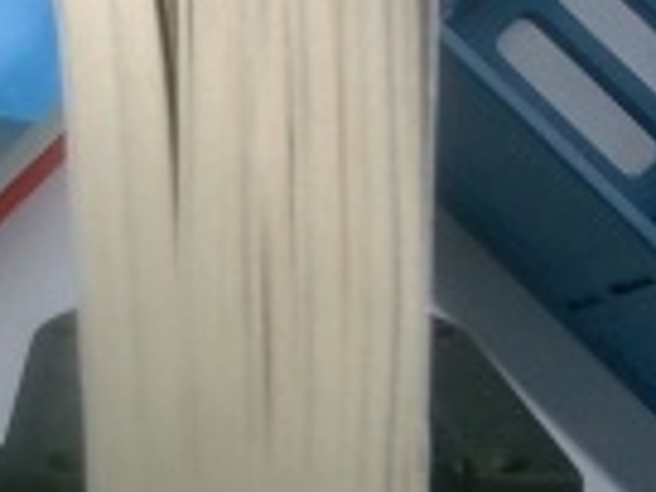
depth at point (629,55): 335 mm
depth at the page block located at (243,176): 69 mm
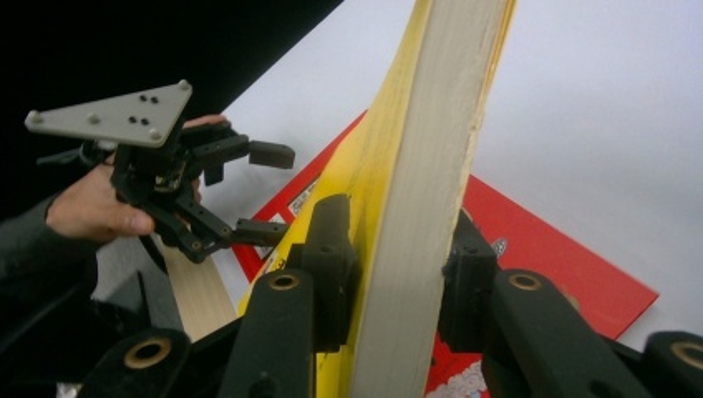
depth at the yellow book located at (421,166): 72 mm
depth at point (82,193): 263 mm
